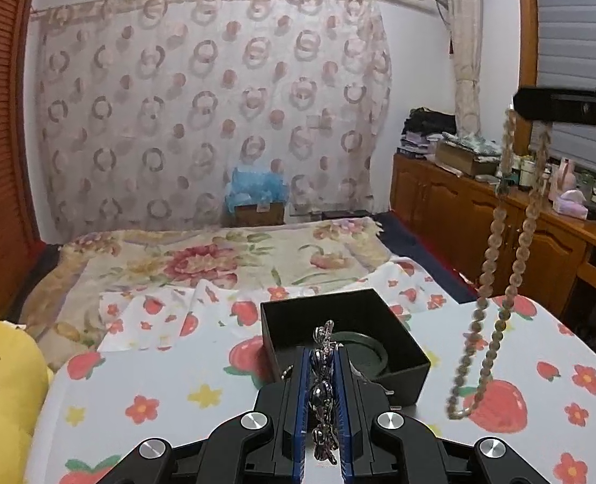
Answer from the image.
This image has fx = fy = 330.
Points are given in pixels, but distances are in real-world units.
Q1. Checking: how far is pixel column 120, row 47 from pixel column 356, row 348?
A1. Approximately 209.5 centimetres.

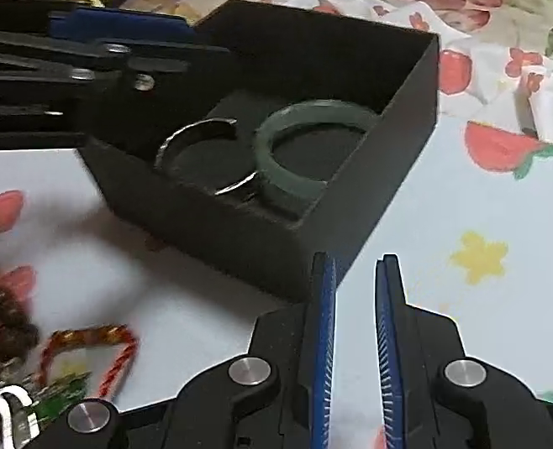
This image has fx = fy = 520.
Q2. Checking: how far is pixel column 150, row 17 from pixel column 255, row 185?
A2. Approximately 9.5 centimetres.

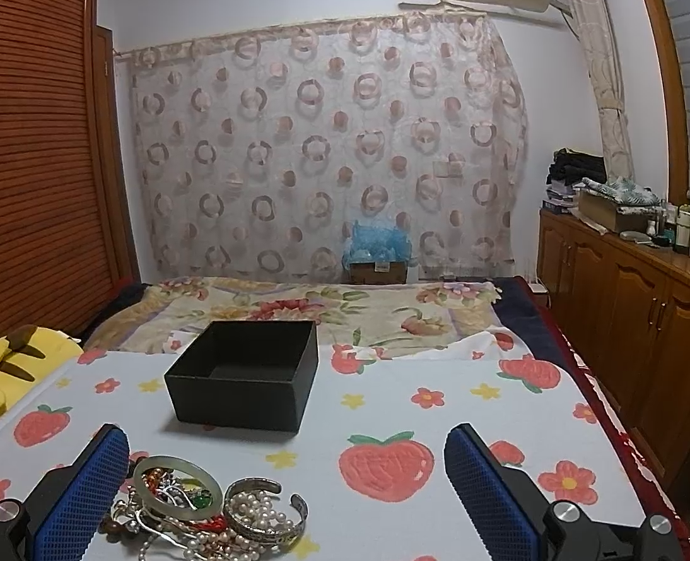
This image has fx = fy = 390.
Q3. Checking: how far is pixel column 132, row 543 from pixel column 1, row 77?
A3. Approximately 122.3 centimetres.

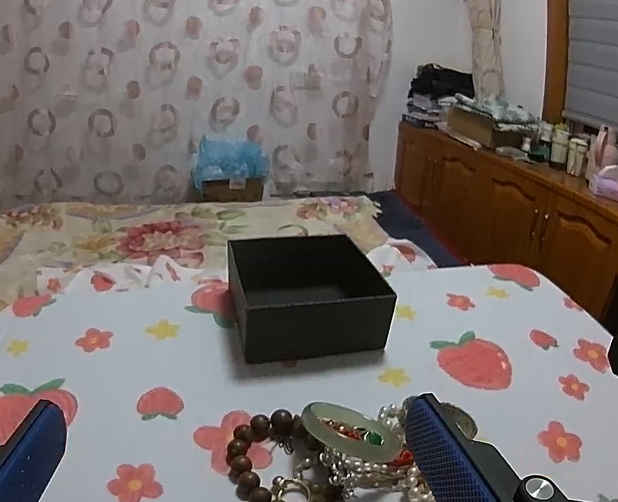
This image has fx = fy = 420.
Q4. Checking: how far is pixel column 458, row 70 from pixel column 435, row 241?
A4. Approximately 149.7 centimetres.

